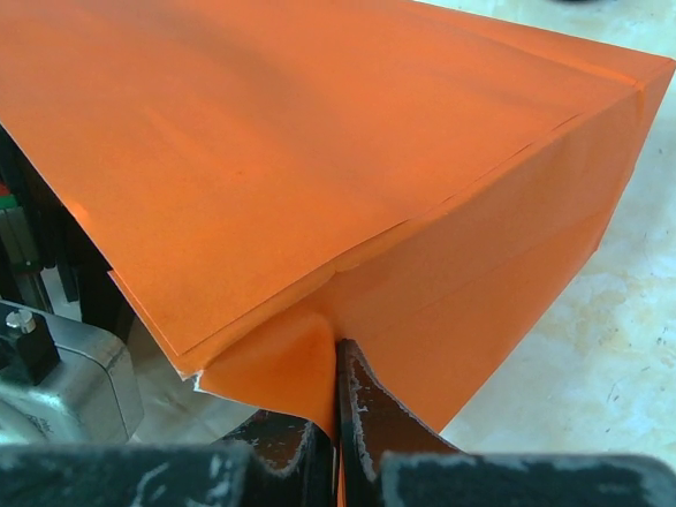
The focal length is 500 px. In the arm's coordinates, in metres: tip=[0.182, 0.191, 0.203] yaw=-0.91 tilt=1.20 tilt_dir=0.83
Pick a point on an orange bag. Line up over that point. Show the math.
Orange bag: pixel (335, 169)
Going straight down, the gripper lands at: (338, 348)
Offset right in the image ≈ 0.010 m
Offset up in the image ≈ 0.045 m
Image right, in the arm's axes = (cos(yaw), sin(yaw)) = (cos(-0.91), sin(-0.91)) = (0.614, -0.790)
Image up, in the arm's axes = (-sin(yaw), cos(yaw)) = (0.790, 0.614)
Move = offset right · image right + offset up · image up = 0.010 · (0.614, -0.790) + 0.045 · (0.790, 0.614) = (0.042, 0.020) m
Goal = tip + move = (0.182, 0.191) + (0.042, 0.020) = (0.224, 0.211) m
Length of the move = √(0.042² + 0.020²) = 0.047 m
Lined up before moving (within 0.02 m)? 0.047 ≥ 0.02, so no
